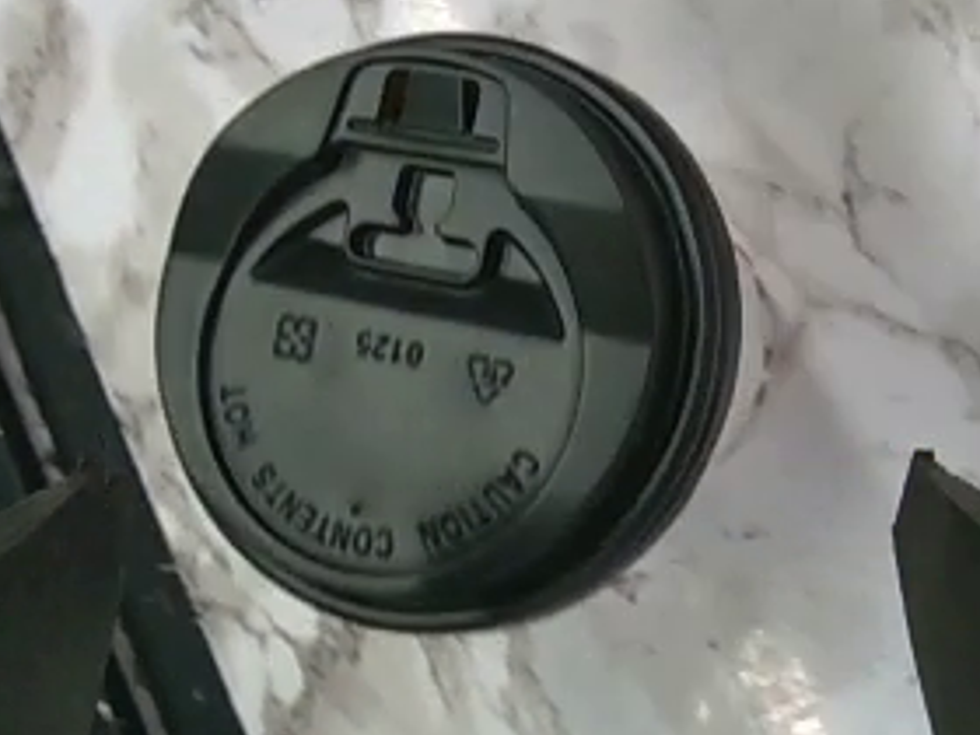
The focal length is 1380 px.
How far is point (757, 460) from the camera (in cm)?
30.0
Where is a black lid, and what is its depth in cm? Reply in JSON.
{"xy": [449, 313], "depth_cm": 19.2}
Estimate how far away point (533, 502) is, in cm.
18.5
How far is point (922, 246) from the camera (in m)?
0.288
